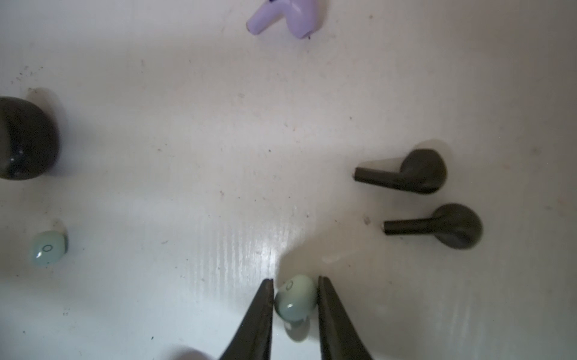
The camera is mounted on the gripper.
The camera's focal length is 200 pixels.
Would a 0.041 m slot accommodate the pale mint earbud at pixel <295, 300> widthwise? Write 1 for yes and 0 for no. 1
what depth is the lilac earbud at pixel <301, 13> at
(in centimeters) 8.1 cm
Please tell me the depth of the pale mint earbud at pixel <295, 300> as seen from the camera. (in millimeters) 86 mm
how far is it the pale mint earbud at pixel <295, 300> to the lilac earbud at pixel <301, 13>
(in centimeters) 11.1 cm
